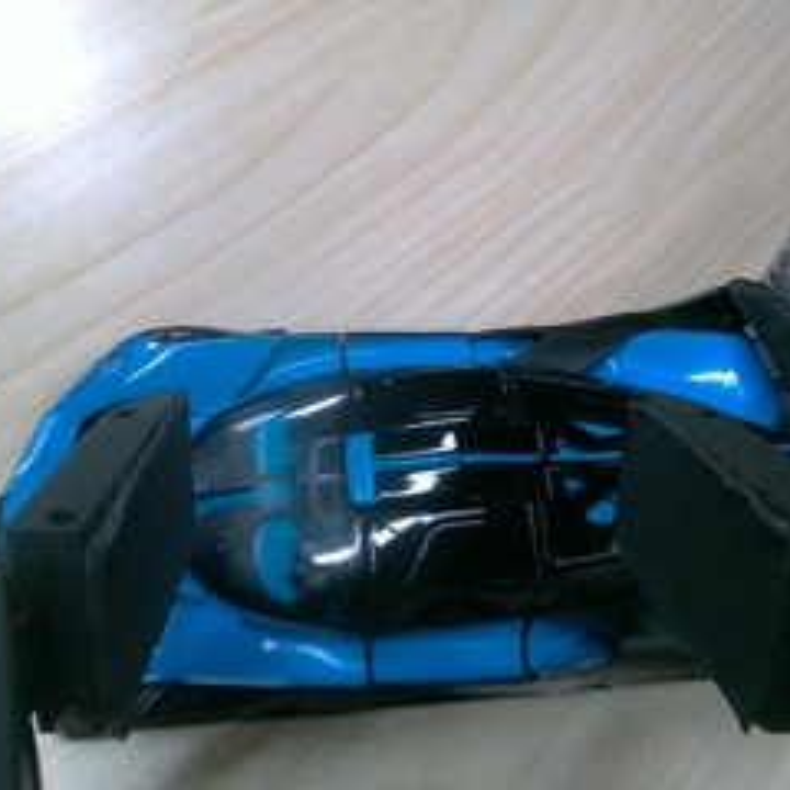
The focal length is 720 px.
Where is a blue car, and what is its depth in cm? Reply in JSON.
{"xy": [406, 571], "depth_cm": 11.0}
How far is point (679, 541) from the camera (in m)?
0.082
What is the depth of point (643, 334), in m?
0.131
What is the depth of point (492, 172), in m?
0.187
